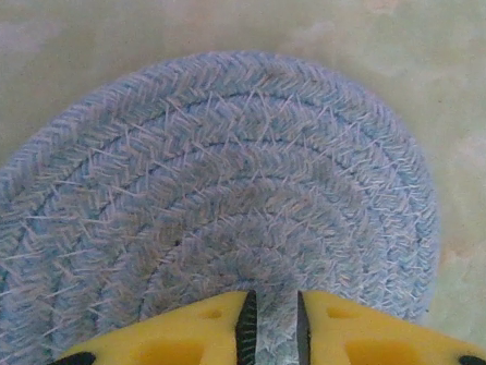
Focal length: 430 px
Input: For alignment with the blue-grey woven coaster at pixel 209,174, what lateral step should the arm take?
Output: Left by 0.013 metres.
